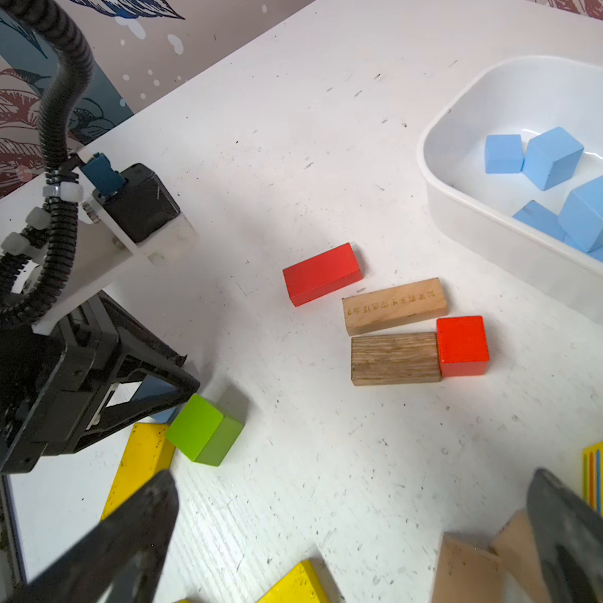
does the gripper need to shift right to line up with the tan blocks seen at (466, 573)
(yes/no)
yes
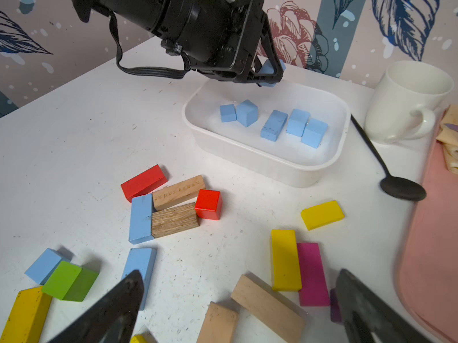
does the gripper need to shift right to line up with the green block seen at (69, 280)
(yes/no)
no
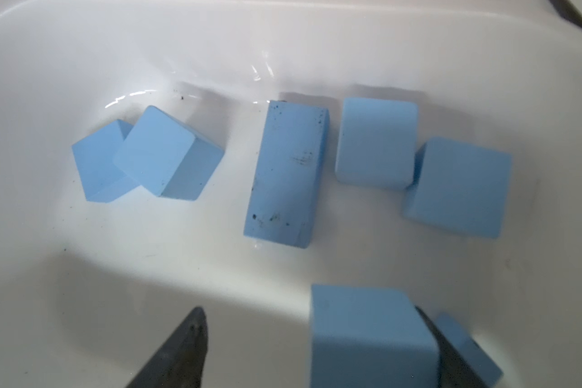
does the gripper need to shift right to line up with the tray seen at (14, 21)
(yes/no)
no
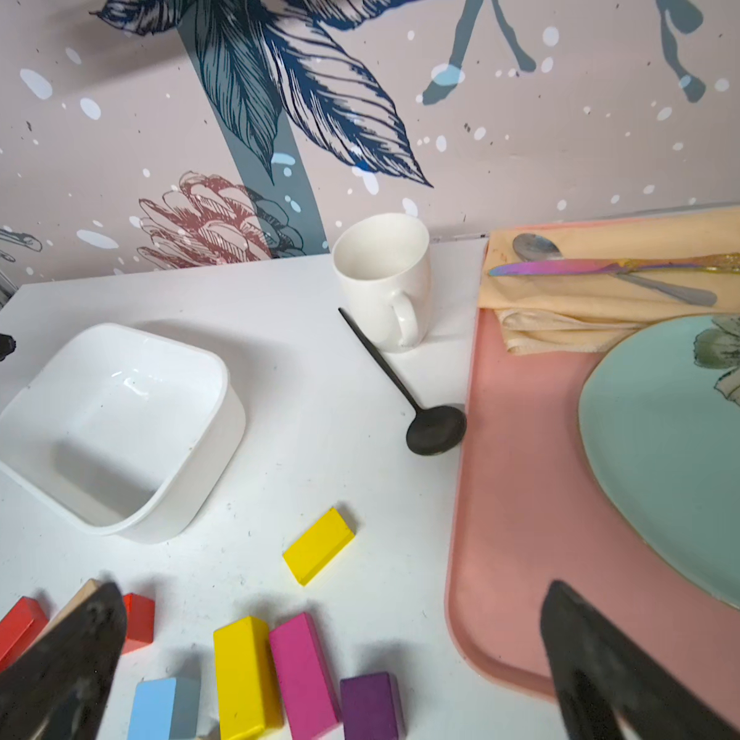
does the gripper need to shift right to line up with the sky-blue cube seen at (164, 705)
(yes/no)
no
